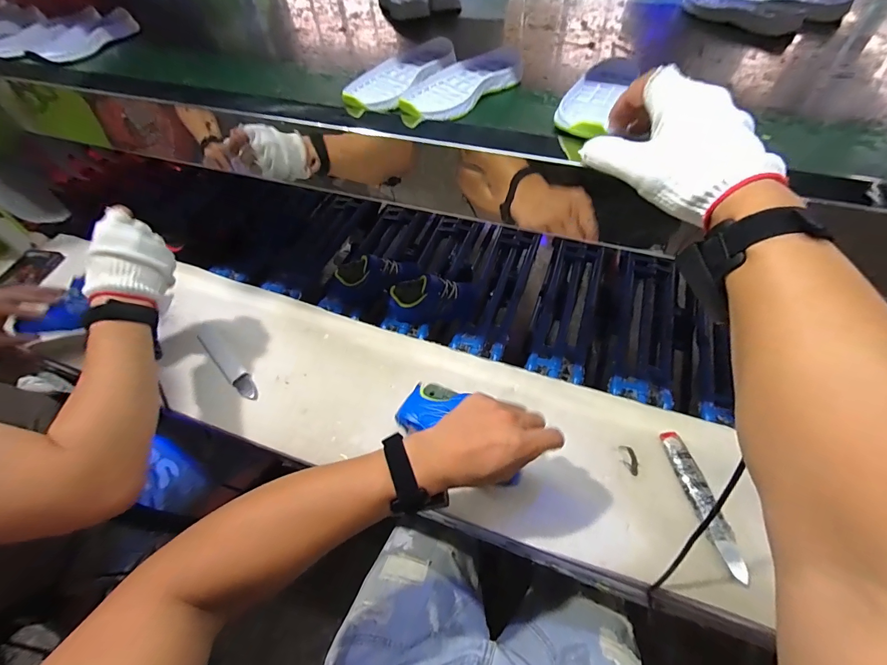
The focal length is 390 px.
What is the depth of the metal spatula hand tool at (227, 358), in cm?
59.6
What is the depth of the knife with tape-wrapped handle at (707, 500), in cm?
45.6
